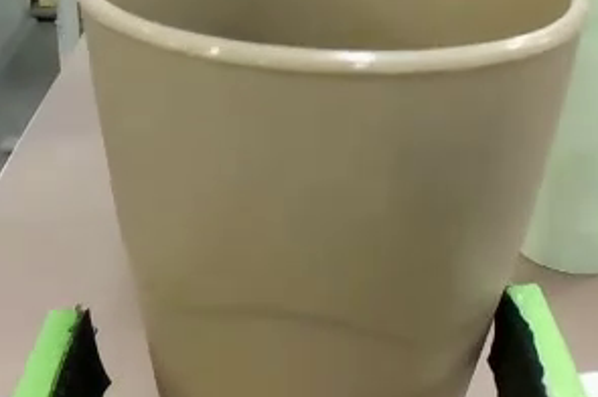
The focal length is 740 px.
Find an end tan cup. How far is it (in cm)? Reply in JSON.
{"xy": [333, 92], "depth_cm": 8.4}
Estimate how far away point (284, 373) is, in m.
0.110
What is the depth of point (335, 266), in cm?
9.7
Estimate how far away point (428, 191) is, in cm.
9.2
